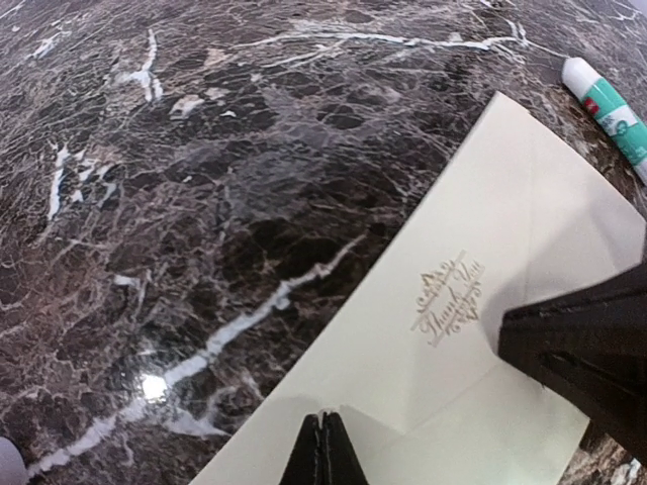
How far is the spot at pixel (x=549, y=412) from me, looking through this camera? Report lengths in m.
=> 0.097 metres.
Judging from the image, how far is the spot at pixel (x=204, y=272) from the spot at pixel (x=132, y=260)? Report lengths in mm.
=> 29 millimetres.
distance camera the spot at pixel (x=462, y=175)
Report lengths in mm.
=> 132 millimetres.
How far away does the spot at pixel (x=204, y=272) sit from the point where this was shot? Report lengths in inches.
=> 4.5 inches.
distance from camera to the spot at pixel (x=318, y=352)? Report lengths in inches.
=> 4.2 inches.
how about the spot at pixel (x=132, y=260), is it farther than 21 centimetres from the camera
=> No.
